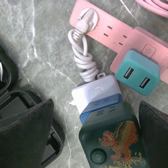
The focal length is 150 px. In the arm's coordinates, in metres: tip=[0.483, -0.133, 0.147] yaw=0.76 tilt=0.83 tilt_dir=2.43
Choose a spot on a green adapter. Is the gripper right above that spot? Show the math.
Green adapter: at (111, 140)
Where the gripper would land: (104, 91)
Gap right in the picture ≈ 0.017 m
Gap up in the picture ≈ -0.030 m
Picture right, in the arm's axes = (cos(yaw), sin(yaw)) = (cos(0.76), sin(0.76)) = (0.725, 0.689)
Picture up, in the arm's axes = (-sin(yaw), cos(yaw)) = (-0.689, 0.725)
Move = gap right × picture right + gap up × picture up = 0.017 × (0.725, 0.689) + (-0.030) × (-0.689, 0.725) = (0.033, -0.010) m
Goal = tip + move = (0.483, -0.133) + (0.033, -0.010) = (0.516, -0.143) m
Distance to move = √(0.033² + (-0.010)²) = 0.034 m
Lined up (within 0.02 m)? 0.034 ≥ 0.02, so no
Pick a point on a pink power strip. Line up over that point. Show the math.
Pink power strip: at (108, 29)
Where the gripper would land: (104, 91)
Gap right in the picture ≈ 0.005 m
Gap up in the picture ≈ 0.098 m
Picture right, in the arm's axes = (cos(yaw), sin(yaw)) = (cos(0.76), sin(0.76)) = (0.725, 0.689)
Picture up, in the arm's axes = (-sin(yaw), cos(yaw)) = (-0.689, 0.725)
Move = gap right × picture right + gap up × picture up = 0.005 × (0.725, 0.689) + 0.098 × (-0.689, 0.725) = (-0.064, 0.074) m
Goal = tip + move = (0.483, -0.133) + (-0.064, 0.074) = (0.419, -0.059) m
Distance to move = √((-0.064)² + 0.074²) = 0.098 m
Already lined up (within 0.02 m)? 0.098 ≥ 0.02, so no
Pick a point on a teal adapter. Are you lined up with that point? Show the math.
Teal adapter: at (138, 72)
Where the gripper would land: (104, 91)
Gap right in the picture ≈ 0.040 m
Gap up in the picture ≈ 0.031 m
Picture right, in the arm's axes = (cos(yaw), sin(yaw)) = (cos(0.76), sin(0.76)) = (0.725, 0.689)
Picture up, in the arm's axes = (-sin(yaw), cos(yaw)) = (-0.689, 0.725)
Move = gap right × picture right + gap up × picture up = 0.040 × (0.725, 0.689) + 0.031 × (-0.689, 0.725) = (0.008, 0.050) m
Goal = tip + move = (0.483, -0.133) + (0.008, 0.050) = (0.491, -0.083) m
Distance to move = √(0.008² + 0.050²) = 0.051 m
Lined up (within 0.02 m)? 0.051 ≥ 0.02, so no
